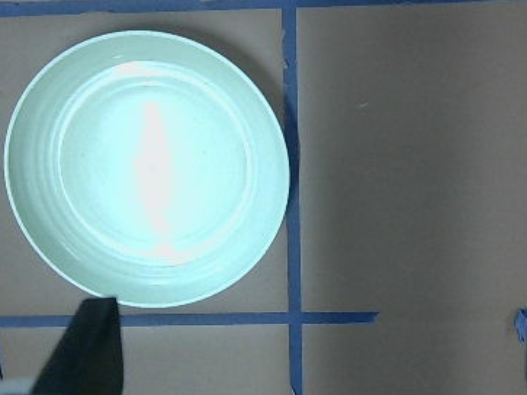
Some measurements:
**How wide should I open the fingers to get around the plate?**
Probably around 19.8 cm.

